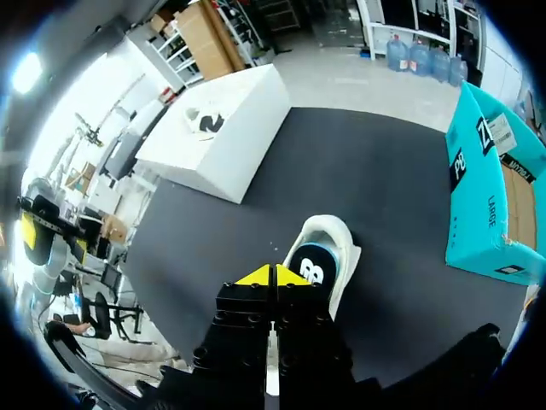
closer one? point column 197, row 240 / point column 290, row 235 point column 290, row 235
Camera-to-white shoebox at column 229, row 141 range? 29.7 centimetres
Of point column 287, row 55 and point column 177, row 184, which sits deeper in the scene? point column 287, row 55
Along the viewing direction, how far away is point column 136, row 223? 201.4 centimetres
